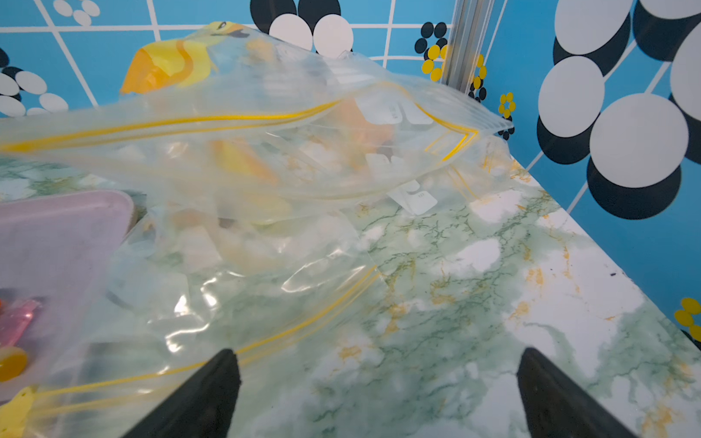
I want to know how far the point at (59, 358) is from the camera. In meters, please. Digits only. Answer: 0.174
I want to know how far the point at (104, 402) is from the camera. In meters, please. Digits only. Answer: 0.161
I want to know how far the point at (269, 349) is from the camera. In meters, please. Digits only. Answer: 0.181
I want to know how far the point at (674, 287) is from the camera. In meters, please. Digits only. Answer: 0.232
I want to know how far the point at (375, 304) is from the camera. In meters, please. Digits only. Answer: 0.200
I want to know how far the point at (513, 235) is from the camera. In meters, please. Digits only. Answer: 0.240
